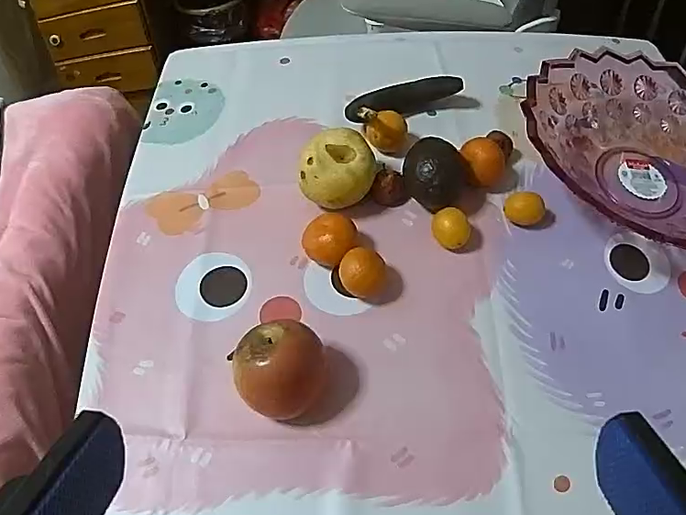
Sweeping your gaze down the frame from its upper edge, which would you notice first, the dark avocado at (431, 167) or the red apple at (278, 362)? Return JSON.
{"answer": "the dark avocado"}
If you reflected this image in a mirror held along its side edge, would the reflection show the dark avocado at (431, 167) to the right or left of the red apple at (278, 362)? Return JSON.
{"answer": "left"}
Someone told to hand over the left one of the red apple at (278, 362) and the dark avocado at (431, 167), as seen in this photo, gives the red apple at (278, 362). Was that wrong? Return JSON.
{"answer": "no"}
